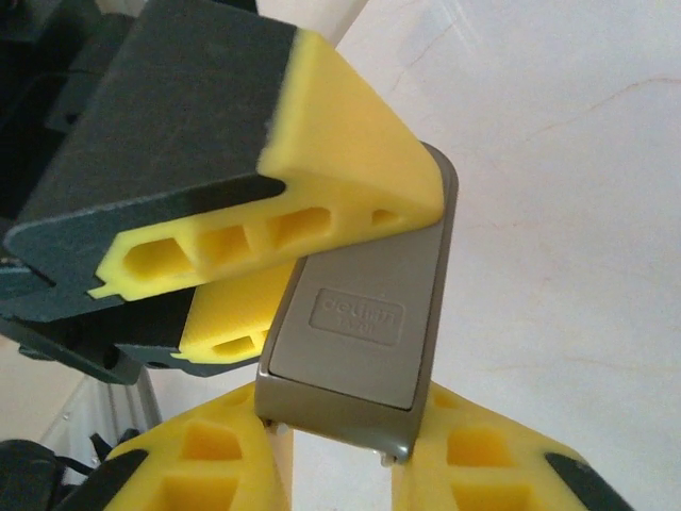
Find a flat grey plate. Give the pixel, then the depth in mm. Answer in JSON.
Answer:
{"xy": [362, 319], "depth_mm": 75}

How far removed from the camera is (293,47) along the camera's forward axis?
0.232 feet

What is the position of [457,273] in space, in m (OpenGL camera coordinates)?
(0.074, -0.011, -0.262)

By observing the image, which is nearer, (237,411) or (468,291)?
(237,411)

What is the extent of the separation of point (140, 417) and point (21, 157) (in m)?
0.443

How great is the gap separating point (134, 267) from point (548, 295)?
0.208 metres

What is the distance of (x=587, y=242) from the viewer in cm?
21.7

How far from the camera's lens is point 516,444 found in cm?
6.5

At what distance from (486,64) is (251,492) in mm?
364

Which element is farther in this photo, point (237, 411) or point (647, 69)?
point (647, 69)

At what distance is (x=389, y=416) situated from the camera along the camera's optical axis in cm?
6.8

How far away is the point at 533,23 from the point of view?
32.3cm

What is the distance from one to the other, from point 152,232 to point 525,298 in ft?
0.691

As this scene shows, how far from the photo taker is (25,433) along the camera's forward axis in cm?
57.7

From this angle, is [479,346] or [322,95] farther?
[479,346]

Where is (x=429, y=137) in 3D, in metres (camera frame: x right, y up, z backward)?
(0.075, 0.097, -0.343)

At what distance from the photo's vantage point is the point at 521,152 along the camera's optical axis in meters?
0.273

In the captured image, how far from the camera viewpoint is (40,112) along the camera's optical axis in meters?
0.079
